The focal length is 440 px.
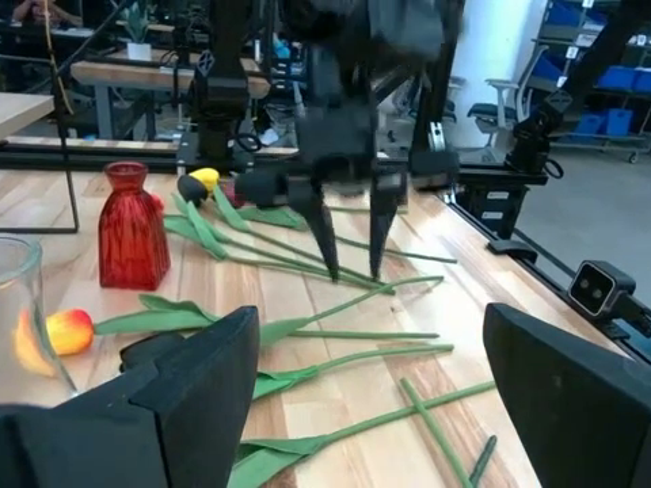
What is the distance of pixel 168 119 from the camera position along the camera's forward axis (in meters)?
3.042

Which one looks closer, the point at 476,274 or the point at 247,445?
the point at 247,445

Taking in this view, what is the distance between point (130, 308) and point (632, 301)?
468mm

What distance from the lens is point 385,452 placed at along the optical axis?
0.286 m

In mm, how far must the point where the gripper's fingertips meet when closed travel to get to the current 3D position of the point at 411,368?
272

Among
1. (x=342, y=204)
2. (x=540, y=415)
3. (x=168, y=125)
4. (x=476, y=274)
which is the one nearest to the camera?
(x=540, y=415)

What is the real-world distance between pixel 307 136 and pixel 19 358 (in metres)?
0.228

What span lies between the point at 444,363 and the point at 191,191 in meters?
0.398

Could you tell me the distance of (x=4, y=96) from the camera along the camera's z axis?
1.383ft

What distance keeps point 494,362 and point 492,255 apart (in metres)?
0.506

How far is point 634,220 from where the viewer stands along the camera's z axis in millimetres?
3400

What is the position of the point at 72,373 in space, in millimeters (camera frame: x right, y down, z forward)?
(-182, 93, 317)

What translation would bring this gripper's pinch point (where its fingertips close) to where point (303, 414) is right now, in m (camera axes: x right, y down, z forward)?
(-0.028, 0.100, 0.198)

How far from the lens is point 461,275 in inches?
20.18

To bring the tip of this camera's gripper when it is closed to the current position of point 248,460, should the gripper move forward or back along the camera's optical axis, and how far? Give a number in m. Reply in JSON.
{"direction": "forward", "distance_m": 0.159}

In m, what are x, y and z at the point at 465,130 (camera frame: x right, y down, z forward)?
(1.361, -1.097, 4.221)

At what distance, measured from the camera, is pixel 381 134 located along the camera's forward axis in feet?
1.142

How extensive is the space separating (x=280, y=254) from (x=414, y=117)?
1.464 ft

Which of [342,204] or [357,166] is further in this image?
[342,204]

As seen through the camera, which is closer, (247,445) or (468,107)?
(247,445)

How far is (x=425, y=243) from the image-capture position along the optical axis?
0.579 meters

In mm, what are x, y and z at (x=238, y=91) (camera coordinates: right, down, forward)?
(-131, -229, 663)

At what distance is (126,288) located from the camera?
0.416m

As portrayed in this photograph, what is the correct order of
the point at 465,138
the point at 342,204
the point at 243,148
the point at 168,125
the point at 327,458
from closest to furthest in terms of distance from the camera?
the point at 327,458 < the point at 342,204 < the point at 243,148 < the point at 168,125 < the point at 465,138

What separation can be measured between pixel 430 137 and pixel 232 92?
0.347 metres

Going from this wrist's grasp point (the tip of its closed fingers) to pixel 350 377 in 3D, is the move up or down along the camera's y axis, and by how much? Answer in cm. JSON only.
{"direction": "down", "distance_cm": 8.5}

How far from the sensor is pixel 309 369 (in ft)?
1.105
